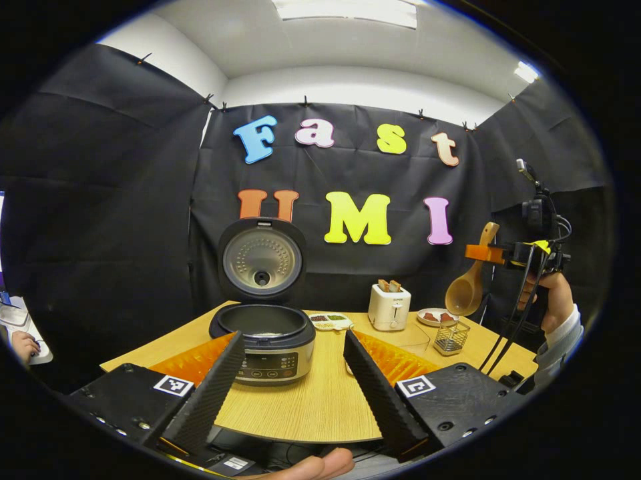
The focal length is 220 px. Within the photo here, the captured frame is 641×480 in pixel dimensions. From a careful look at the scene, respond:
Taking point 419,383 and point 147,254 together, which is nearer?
point 419,383

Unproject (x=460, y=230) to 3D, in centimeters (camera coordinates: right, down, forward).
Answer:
(76.0, -6.1, 97.5)

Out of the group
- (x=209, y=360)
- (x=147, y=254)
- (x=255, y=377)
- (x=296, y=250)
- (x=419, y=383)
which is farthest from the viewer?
(x=147, y=254)

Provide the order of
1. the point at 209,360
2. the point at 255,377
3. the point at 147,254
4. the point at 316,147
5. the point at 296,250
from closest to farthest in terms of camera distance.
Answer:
the point at 209,360
the point at 255,377
the point at 296,250
the point at 147,254
the point at 316,147

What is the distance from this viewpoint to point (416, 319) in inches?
31.69

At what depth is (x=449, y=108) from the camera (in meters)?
1.080

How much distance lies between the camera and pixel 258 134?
3.456 feet

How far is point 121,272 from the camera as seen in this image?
576 millimetres

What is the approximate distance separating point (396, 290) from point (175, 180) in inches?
45.00

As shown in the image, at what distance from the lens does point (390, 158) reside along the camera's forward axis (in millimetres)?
1049

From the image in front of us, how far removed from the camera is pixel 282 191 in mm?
1044

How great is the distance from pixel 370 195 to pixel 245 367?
0.993 metres

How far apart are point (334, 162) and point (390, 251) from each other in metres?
0.598

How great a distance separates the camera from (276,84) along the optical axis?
1.173 metres

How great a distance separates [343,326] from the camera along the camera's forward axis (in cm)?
71.2

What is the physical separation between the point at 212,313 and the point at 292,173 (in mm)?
844

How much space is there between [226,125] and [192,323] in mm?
1242

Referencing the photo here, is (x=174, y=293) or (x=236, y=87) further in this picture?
(x=236, y=87)

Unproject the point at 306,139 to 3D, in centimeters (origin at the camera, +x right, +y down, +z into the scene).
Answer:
(-6.9, -63.5, 105.7)

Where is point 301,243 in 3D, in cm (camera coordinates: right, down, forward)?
(-4.5, 0.8, 50.1)

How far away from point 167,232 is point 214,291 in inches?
16.71

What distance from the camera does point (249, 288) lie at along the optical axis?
1.657 feet

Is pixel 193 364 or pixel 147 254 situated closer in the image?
pixel 193 364
